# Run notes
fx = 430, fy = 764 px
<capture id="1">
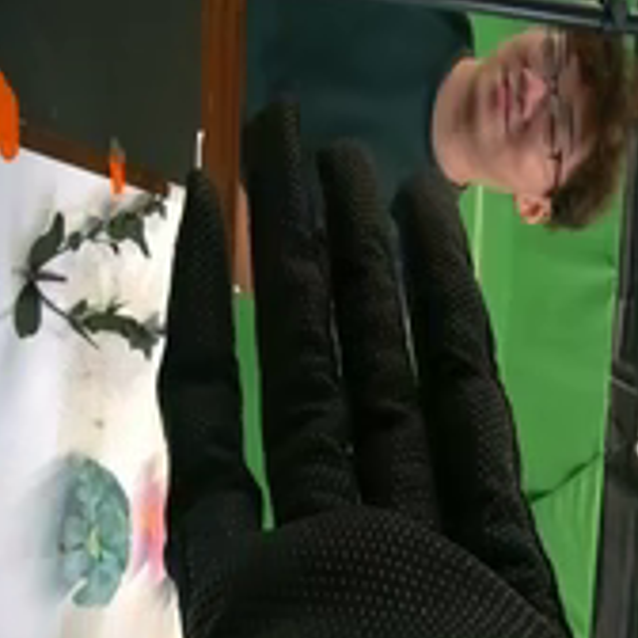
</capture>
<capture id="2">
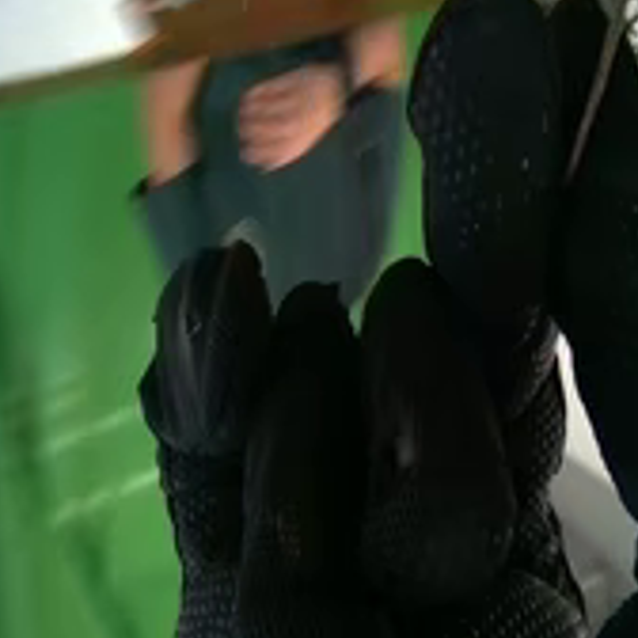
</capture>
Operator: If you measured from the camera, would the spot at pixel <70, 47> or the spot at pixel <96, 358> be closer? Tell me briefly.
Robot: the spot at pixel <70, 47>
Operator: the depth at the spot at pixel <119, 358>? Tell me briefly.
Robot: Estimated at 1.333 m.
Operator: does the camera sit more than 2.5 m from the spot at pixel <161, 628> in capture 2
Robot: No.
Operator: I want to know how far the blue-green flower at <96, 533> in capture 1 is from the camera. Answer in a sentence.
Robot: I'd say 0.237 m.
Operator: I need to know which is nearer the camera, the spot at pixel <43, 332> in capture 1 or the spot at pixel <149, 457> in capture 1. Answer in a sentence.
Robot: The closer one is the spot at pixel <43, 332> in capture 1.
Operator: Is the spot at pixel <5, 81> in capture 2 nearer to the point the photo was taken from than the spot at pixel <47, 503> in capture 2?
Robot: Yes.
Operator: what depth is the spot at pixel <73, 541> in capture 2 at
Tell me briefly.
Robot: Depth: 1.341 m.
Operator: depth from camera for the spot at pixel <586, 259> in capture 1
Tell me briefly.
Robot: Looks like 1.346 m.
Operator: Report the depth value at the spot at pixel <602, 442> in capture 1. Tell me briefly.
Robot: About 1.383 m.
